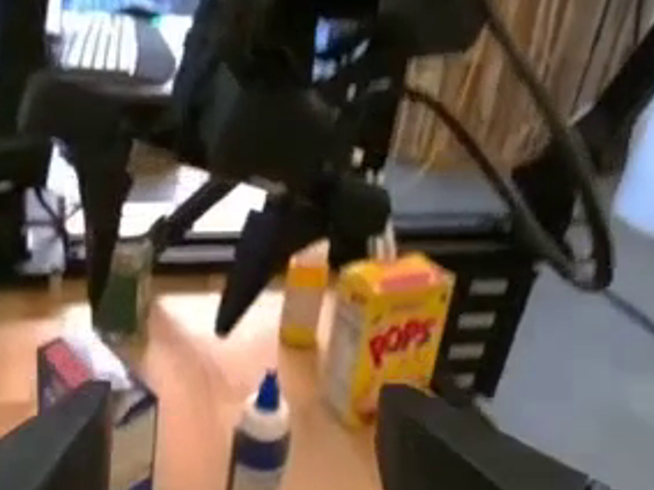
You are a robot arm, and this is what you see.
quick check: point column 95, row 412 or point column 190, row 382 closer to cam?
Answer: point column 95, row 412
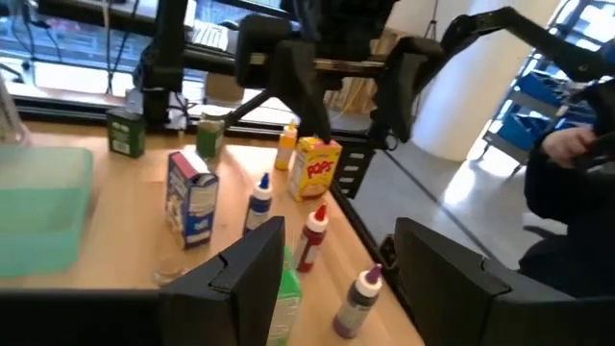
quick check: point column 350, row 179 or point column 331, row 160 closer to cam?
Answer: point column 331, row 160
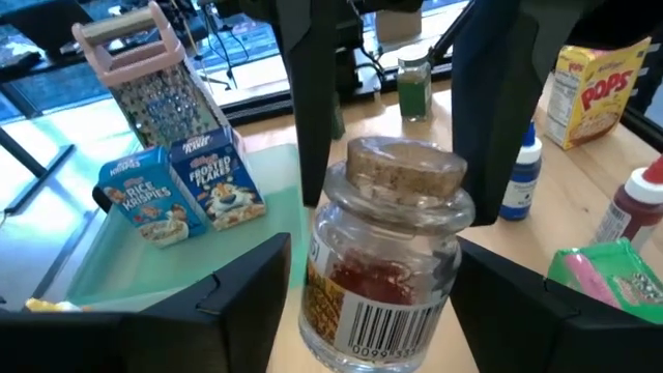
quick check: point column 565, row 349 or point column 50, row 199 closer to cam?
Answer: point column 565, row 349
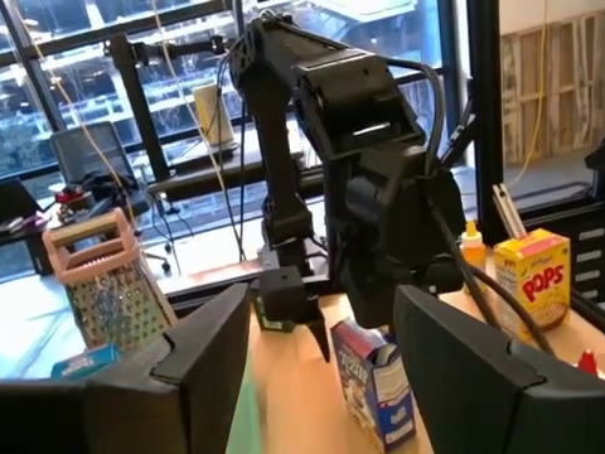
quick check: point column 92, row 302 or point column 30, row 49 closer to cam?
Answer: point column 92, row 302
